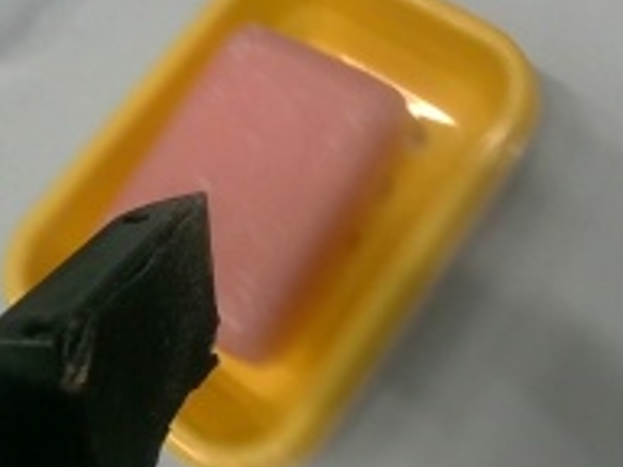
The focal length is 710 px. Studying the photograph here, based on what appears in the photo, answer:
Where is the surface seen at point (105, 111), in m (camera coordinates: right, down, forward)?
(-0.066, -0.040, 0.239)

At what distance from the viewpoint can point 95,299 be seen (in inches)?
2.89

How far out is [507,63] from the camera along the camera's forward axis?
0.174 meters

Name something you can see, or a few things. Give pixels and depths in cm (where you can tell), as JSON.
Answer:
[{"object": "pink soap bar", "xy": [270, 183], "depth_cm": 17.3}, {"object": "yellow soap dish", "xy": [465, 163]}]

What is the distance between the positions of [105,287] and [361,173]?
0.103 metres

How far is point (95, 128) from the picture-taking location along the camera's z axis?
0.238m

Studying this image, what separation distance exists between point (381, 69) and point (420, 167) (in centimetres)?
3.3

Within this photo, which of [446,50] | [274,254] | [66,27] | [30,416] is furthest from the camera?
[66,27]

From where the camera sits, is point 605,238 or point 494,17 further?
point 494,17

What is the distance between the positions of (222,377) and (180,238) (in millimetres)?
107

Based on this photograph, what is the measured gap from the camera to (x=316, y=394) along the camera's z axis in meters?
0.161

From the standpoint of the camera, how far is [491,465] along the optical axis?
18.3cm

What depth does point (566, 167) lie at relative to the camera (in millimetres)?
200

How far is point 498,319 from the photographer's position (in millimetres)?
193

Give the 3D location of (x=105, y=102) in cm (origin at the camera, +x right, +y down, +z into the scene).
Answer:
(-6.6, -4.3, 24.0)

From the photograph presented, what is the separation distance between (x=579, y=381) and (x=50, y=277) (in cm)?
14.8

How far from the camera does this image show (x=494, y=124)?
0.170 m

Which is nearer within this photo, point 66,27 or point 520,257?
point 520,257
